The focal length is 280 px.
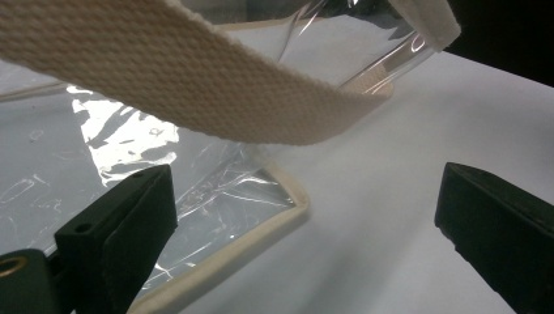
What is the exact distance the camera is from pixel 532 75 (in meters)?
0.55

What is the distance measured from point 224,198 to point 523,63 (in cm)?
65.9

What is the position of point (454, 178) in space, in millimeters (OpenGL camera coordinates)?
(47, -6, -75)

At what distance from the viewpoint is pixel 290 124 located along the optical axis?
0.248 ft

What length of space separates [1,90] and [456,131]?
44.5 centimetres

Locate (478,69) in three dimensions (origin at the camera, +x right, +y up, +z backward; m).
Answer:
(0.348, 0.150, -0.485)

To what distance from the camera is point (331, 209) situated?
0.20 m

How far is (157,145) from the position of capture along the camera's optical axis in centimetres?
22.4

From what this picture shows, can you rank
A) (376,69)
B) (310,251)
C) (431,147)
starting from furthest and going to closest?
(431,147) → (310,251) → (376,69)

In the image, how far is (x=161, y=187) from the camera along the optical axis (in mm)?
81

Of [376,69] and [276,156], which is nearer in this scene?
[376,69]

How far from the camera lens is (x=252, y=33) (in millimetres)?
480

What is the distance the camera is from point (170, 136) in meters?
0.23

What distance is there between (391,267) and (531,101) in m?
0.42

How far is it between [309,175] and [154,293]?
0.13 metres

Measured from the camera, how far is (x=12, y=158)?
0.635ft

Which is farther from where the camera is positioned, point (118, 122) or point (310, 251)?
point (118, 122)
